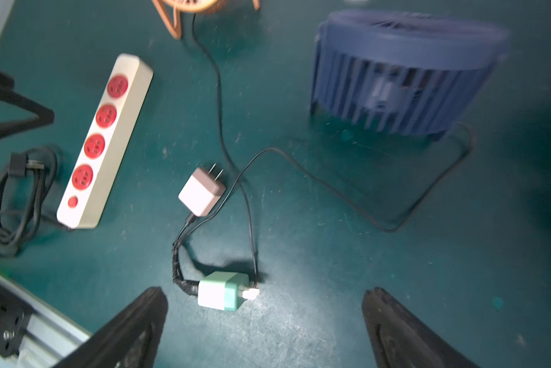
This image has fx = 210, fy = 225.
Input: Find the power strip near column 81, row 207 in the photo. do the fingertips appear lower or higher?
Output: The fingertips are lower in the photo.
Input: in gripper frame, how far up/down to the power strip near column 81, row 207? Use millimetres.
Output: Shift 76 millimetres down.
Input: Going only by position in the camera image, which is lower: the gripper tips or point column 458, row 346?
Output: Point column 458, row 346 is lower in the camera image.
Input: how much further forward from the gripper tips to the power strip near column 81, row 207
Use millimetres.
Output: About 187 millimetres, forward only.
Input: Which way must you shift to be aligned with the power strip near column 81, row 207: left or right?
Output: Left!
